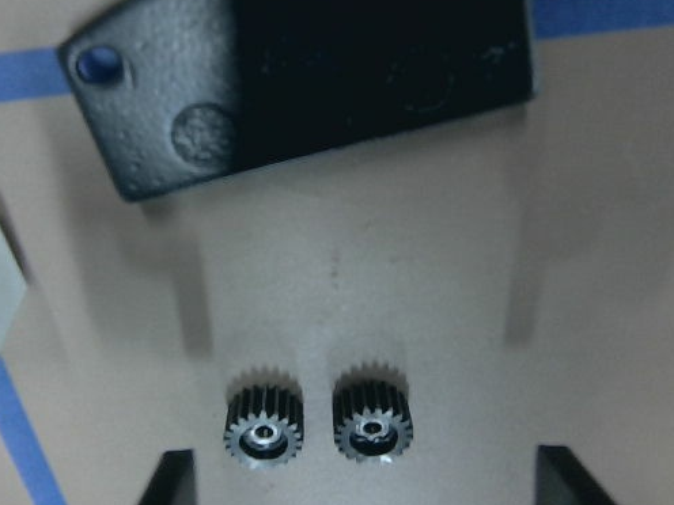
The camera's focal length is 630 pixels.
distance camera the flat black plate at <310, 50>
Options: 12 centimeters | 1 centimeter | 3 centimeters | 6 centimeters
12 centimeters
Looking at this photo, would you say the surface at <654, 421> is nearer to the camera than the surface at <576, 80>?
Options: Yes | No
No
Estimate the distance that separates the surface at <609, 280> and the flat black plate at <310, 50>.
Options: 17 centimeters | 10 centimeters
10 centimeters
